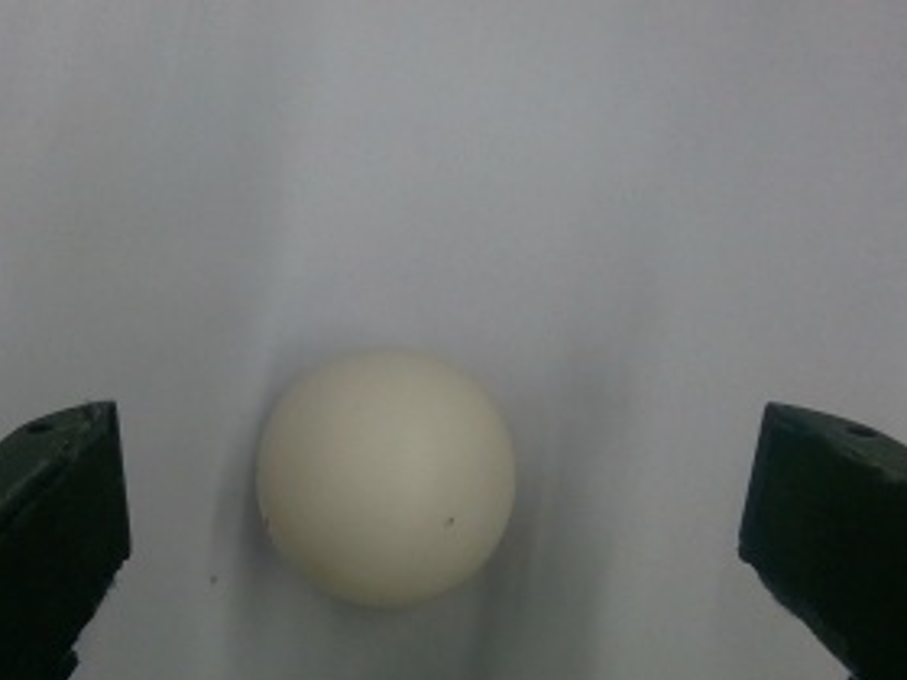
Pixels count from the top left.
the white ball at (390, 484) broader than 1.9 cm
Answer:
Yes.
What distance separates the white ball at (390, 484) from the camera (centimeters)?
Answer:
10.0
